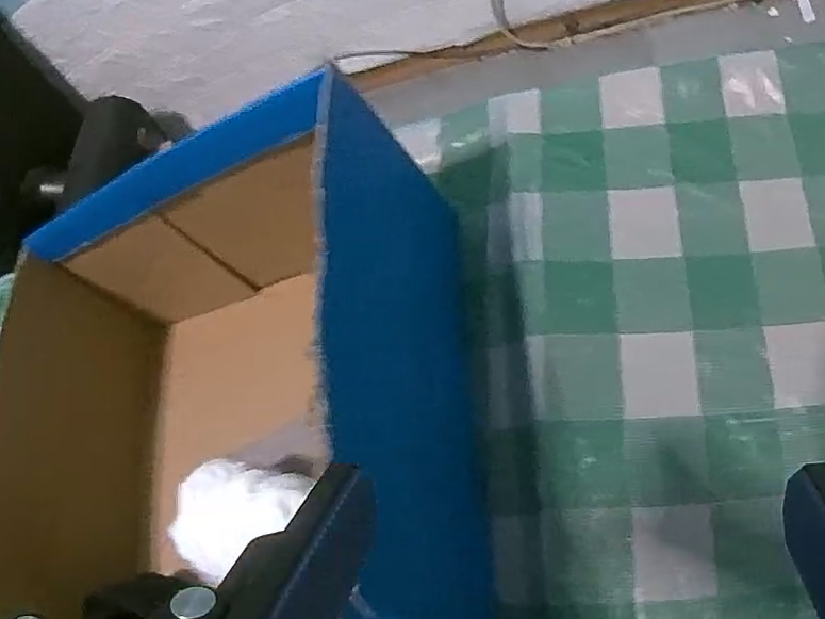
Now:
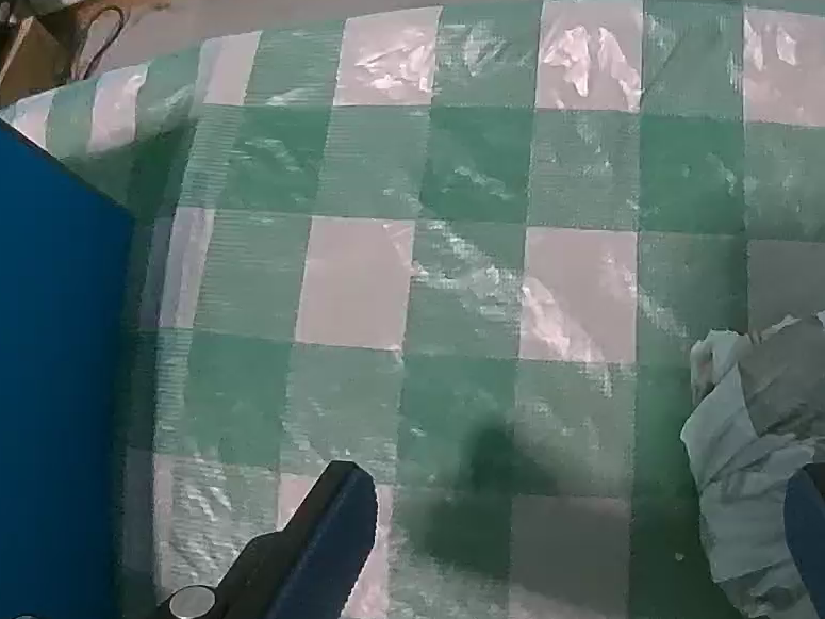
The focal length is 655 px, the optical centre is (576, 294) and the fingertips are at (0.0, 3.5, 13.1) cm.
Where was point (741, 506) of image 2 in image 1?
out of view
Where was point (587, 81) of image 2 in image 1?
[753, 99]
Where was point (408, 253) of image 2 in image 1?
[673, 203]
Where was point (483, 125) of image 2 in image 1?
[700, 130]
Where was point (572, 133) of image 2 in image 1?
[752, 129]
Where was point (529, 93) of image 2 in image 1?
[722, 110]
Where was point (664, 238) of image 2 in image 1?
[816, 178]
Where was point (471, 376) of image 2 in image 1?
[726, 264]
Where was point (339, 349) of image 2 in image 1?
[643, 260]
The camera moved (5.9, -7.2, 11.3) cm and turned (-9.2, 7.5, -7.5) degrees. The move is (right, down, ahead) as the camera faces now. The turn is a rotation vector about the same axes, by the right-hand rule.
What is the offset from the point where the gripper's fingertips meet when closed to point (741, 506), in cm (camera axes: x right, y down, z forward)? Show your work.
Same point in image 1: out of view, so can't triangulate
Depth ≈ 13.0 cm
Right of the camera ≈ 3.5 cm
Down from the camera ≈ 4.4 cm
From the fingertips = (right, down, depth) - fingertips = (3.5, 4.4, 13.0) - (0.0, 3.5, 13.1) = (3.5, 0.9, -0.1) cm
Between the fingers? maybe
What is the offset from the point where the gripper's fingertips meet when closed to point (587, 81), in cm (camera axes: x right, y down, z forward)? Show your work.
Same point in image 1: (753, 99)
Lens distortion: too large to triangulate
Depth ≈ 18.1 cm
Right of the camera ≈ 0.3 cm
Down from the camera ≈ -6.1 cm
From the fingertips = (right, down, depth) - fingertips = (0.3, -6.1, 18.1) - (0.0, 3.5, 13.1) = (0.3, -9.6, 5.0) cm
Between the fingers? no
